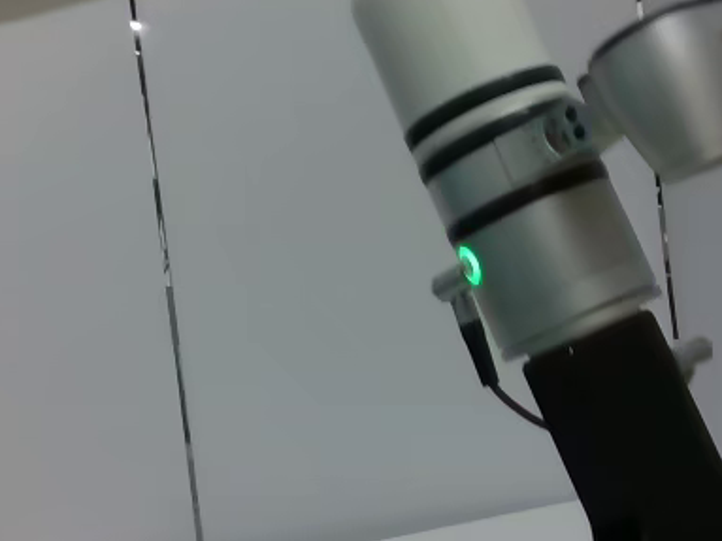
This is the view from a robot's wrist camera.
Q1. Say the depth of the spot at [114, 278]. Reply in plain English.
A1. From the lens, the spot at [114, 278] is about 32.7 inches away.

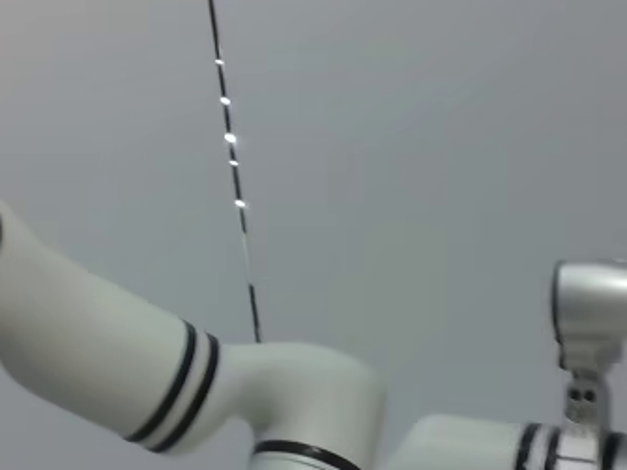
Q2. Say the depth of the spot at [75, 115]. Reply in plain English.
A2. From the lens, the spot at [75, 115] is about 33.6 inches away.

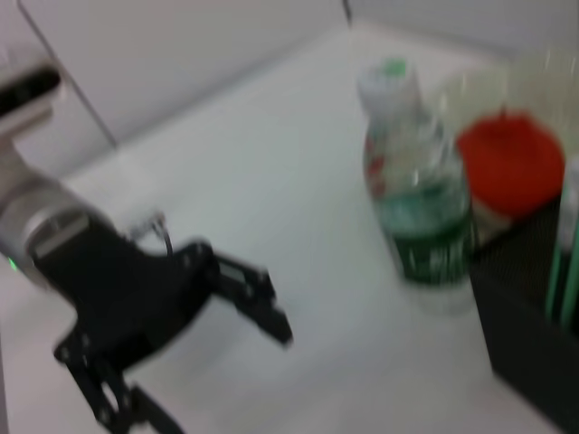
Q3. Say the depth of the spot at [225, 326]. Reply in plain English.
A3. From the lens, the spot at [225, 326] is about 16.4 inches away.

